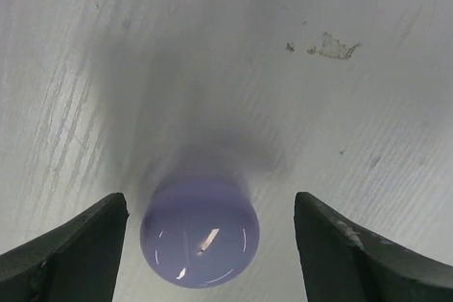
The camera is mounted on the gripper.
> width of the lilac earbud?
Close to 4.6 cm.
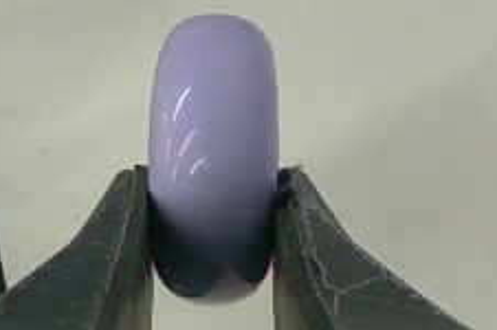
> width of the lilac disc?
Close to 2.0 cm.
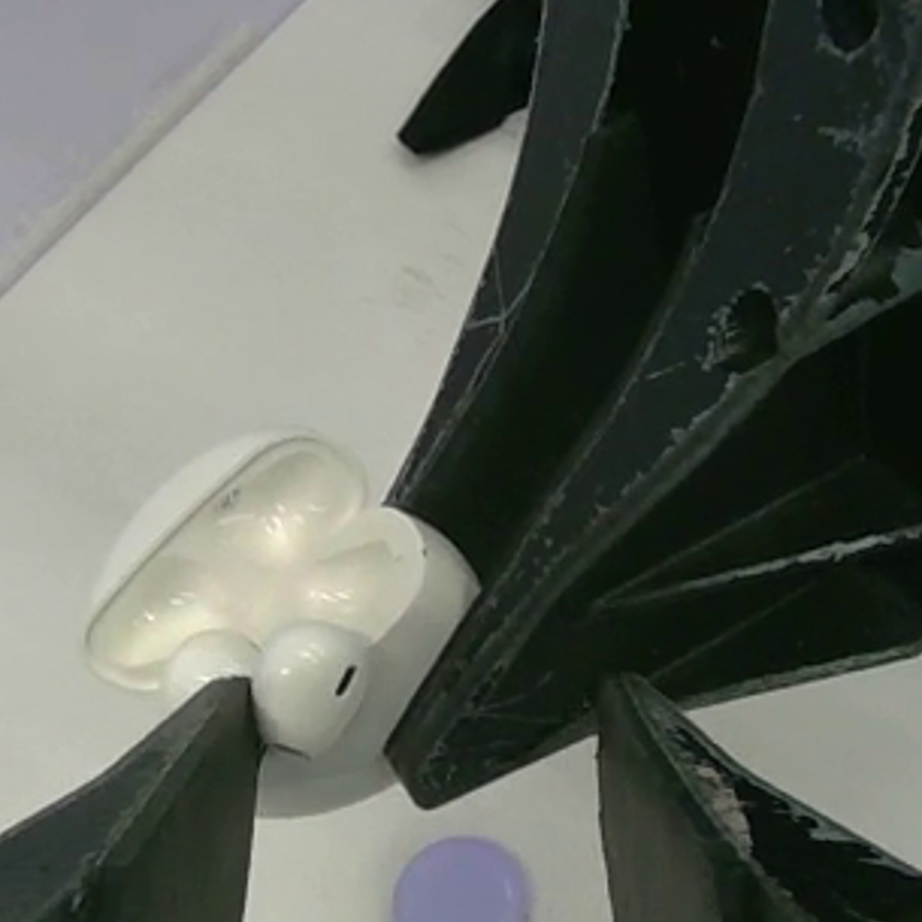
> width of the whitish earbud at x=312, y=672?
Close to 1.3 cm.
